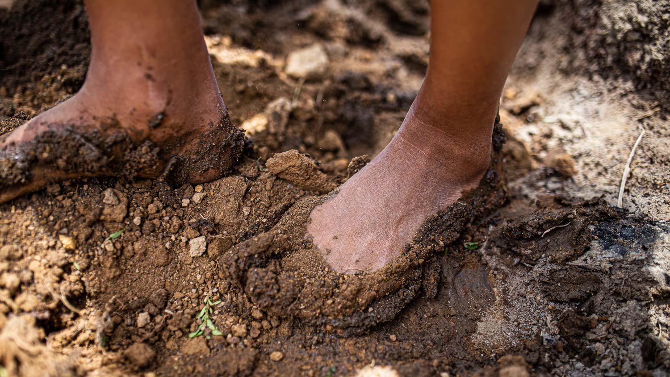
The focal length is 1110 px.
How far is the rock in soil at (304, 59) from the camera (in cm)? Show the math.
Opposite edges: (285, 61), (329, 61)
True size ~ 5.2 cm
Size in the image = 329 - 285 = 44 px
Depth = focal length * true size / size in the image = 1110 * 5.2 / 44 = 131.2 cm
